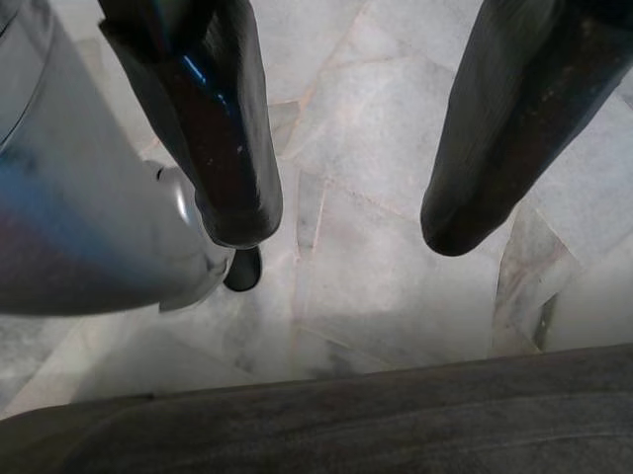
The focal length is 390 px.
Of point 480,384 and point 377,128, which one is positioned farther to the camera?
point 377,128

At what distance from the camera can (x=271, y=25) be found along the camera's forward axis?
2.089 feet

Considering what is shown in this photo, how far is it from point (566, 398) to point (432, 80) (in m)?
0.548

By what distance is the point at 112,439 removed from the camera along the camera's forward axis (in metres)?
0.245

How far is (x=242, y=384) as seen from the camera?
59.1cm

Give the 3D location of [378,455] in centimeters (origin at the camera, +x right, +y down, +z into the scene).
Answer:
(3.5, 12.8, 23.0)

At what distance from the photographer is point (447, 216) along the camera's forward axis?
0.087 meters

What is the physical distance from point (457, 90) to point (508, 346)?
2.192 feet

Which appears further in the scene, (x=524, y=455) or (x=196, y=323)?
(x=196, y=323)

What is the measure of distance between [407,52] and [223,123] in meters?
0.698

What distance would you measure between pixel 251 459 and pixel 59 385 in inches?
19.04

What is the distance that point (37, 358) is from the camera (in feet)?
1.842

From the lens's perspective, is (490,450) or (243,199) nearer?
(243,199)

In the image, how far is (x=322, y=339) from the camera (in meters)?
0.612

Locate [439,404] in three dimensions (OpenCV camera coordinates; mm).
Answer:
(86, 116, 275)

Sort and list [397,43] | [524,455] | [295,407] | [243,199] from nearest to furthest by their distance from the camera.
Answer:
[243,199] < [524,455] < [295,407] < [397,43]

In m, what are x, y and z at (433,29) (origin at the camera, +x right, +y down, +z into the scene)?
(0.200, -0.369, 0.672)

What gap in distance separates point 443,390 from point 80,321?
52.7 cm

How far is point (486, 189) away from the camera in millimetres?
72

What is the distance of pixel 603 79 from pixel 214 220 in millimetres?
68

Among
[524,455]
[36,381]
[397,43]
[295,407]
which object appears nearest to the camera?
[524,455]

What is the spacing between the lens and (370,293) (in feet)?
2.053

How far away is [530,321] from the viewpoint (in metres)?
0.656
